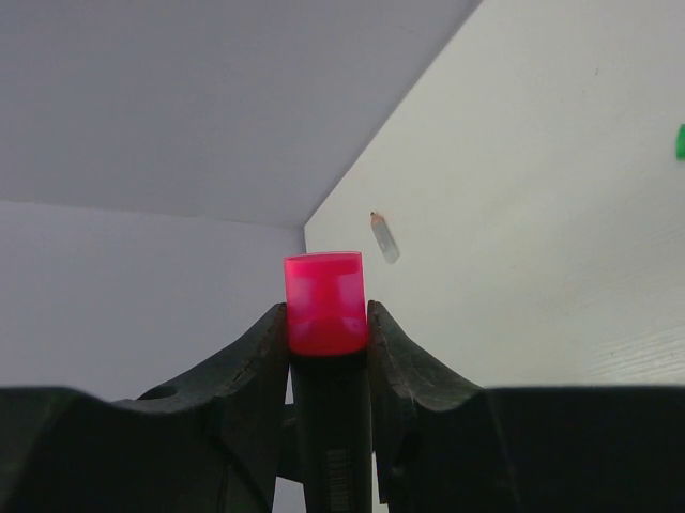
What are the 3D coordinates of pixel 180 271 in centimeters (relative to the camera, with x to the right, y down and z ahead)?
(-31.0, 2.4, 79.7)

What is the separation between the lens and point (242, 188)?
784 millimetres

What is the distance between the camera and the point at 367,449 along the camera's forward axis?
15.4 centimetres

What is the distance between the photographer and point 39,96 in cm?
54.1

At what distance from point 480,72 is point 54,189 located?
27.28 inches

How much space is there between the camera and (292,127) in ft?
2.165

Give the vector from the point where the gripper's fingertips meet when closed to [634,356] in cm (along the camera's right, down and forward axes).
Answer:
(22.7, 5.5, 17.1)

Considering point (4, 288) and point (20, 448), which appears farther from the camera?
point (4, 288)

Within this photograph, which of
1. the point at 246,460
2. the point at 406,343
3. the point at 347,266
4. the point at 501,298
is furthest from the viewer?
the point at 501,298

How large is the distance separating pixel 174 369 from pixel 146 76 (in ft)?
1.517

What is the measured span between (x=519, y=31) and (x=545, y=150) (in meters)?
0.144

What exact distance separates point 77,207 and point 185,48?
1.366 ft

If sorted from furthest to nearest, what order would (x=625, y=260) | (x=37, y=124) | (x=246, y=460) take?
(x=37, y=124)
(x=625, y=260)
(x=246, y=460)

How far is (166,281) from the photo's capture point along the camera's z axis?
2.556ft

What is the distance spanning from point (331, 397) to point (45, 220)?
0.789 metres

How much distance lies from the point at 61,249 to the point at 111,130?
0.827 feet

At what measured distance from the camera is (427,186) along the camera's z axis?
1.867ft

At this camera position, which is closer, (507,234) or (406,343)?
(406,343)

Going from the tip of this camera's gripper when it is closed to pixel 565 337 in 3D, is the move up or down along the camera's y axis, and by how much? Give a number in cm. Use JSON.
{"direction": "down", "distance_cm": 5.0}

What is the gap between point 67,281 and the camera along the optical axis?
70.4 centimetres

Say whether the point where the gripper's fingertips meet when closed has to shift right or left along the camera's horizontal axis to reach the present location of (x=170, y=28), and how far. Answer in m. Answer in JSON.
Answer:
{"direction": "left", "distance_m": 0.196}

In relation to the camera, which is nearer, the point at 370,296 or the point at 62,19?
the point at 62,19

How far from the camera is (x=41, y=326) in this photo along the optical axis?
659 mm

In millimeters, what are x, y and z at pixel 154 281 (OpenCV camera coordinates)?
(-347, 40, 769)

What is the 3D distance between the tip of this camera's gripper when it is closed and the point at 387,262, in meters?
0.495

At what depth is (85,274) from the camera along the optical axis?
0.721 meters

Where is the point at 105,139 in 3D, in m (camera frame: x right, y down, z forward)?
(-0.355, -0.179, 0.623)
